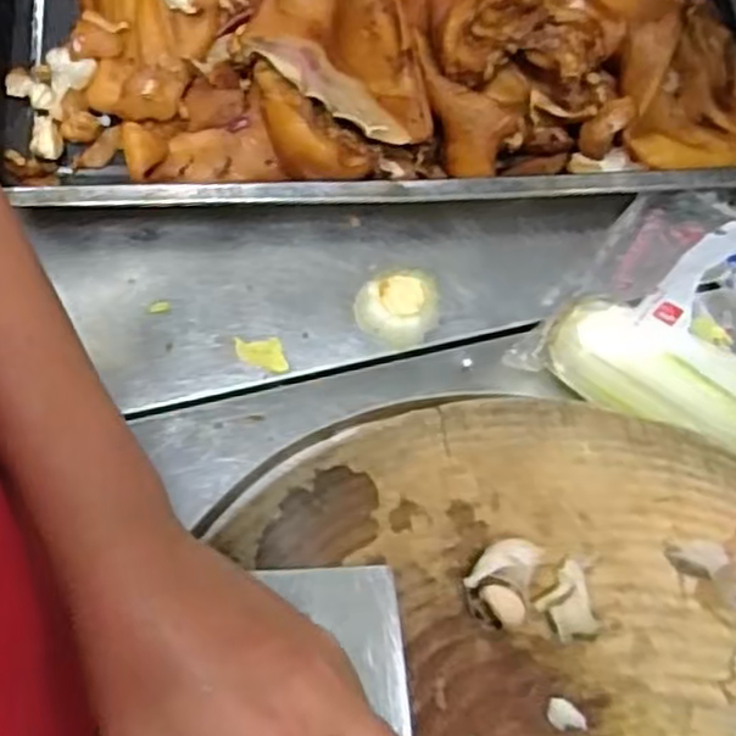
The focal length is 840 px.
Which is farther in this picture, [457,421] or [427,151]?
[427,151]

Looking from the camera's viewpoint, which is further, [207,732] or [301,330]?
[301,330]

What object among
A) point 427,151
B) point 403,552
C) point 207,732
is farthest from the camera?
point 427,151

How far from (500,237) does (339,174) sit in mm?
135

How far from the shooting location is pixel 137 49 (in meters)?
0.548

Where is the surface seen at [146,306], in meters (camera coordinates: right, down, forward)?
(-0.143, -0.039, 0.528)

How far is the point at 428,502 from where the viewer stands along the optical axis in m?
0.451

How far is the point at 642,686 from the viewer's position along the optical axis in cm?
45.8

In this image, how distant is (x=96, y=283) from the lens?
52.4 centimetres

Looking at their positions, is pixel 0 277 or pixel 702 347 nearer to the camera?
pixel 0 277

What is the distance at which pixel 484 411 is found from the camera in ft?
1.526

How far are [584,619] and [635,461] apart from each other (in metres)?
0.084

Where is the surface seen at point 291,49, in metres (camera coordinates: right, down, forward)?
(-0.046, -0.196, 0.491)

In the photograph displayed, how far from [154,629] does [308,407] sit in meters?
0.262

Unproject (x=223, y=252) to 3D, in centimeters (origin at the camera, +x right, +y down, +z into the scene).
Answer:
(-9.6, -7.6, 54.5)

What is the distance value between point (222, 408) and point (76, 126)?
8.58 inches

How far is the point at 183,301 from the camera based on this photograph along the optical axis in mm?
533

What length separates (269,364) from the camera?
1.743 feet

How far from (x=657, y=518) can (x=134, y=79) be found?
1.333ft

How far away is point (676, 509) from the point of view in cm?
47.3

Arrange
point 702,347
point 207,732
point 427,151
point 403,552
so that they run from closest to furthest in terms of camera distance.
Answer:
point 207,732
point 403,552
point 702,347
point 427,151

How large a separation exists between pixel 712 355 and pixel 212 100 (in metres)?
0.333

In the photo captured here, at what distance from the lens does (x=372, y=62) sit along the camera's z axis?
1.728ft
